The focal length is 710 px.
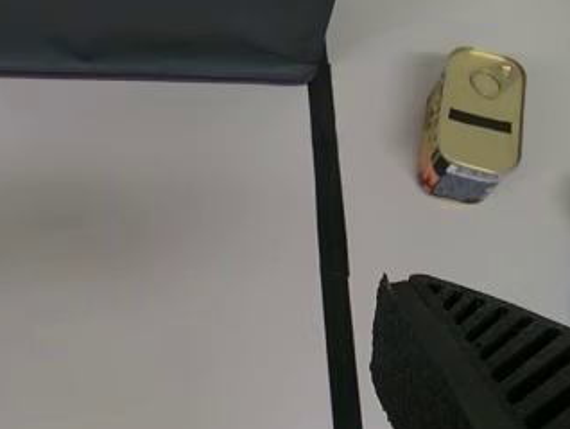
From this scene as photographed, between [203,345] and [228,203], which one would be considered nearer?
[203,345]

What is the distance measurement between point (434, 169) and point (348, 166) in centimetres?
6.1

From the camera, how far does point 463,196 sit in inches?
20.14

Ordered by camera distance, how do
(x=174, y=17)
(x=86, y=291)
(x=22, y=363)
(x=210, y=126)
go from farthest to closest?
(x=210, y=126), (x=174, y=17), (x=86, y=291), (x=22, y=363)

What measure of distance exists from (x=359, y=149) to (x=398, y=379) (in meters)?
0.43

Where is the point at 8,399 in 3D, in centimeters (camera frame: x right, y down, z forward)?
(-17.0, 11.3, 40.9)

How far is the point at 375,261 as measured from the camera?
49.1cm

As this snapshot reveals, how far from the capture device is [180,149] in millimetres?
509

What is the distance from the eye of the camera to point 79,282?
45.1 cm

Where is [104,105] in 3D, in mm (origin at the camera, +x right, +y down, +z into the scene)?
(-134, -82, 517)

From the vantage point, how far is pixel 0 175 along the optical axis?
0.48 metres

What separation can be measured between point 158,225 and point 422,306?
0.39 meters

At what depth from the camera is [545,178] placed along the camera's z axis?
0.54 metres

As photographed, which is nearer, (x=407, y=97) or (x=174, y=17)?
(x=174, y=17)

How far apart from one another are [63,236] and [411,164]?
25.4 centimetres

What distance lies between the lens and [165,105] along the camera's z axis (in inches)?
20.65

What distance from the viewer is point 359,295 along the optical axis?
47.7 centimetres

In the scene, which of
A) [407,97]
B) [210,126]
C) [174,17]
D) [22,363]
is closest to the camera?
[22,363]

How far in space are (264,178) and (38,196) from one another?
0.16 m

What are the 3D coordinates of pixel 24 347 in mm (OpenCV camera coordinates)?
(-165, 84, 425)

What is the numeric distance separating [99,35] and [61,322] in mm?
205

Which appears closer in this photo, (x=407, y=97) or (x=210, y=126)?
(x=210, y=126)

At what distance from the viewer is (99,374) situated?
42.5 cm
